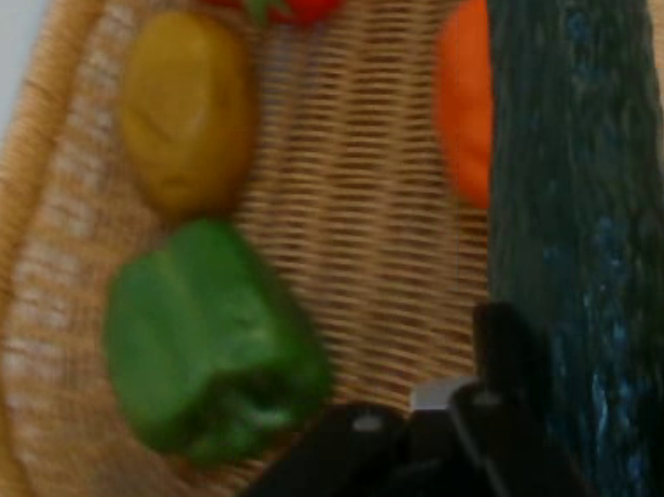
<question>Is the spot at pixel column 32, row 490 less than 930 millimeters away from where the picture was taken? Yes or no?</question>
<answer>yes</answer>
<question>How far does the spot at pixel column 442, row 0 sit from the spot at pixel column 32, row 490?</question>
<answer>Close to 25.4 centimeters.</answer>
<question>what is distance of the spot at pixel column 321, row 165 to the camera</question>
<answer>Approximately 45.1 centimeters.</answer>
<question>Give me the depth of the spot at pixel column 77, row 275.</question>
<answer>I'd estimate 45.9 centimeters.</answer>
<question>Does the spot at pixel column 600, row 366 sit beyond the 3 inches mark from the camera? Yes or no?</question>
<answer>yes</answer>
